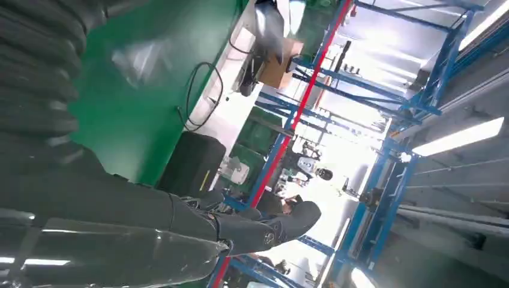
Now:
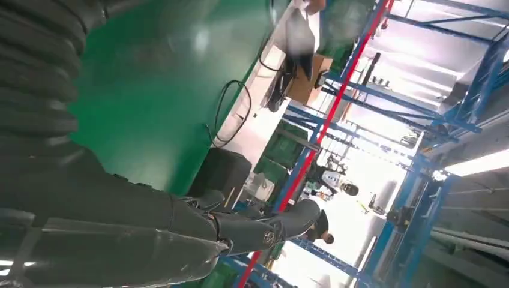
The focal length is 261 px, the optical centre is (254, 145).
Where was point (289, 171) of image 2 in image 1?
[265, 158]
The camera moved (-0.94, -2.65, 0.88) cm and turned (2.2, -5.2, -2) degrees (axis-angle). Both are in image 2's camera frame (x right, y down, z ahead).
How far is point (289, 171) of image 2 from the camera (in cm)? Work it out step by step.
Match in image 1: (265, 158)
Lens distortion: small
Without the rotation = (265, 158) rotated by (-2.2, 5.2, 2) degrees = (288, 169)
Disparity in y = 169 − 171 = -2 px, too small to triangulate
Depth ≈ 271.7 cm
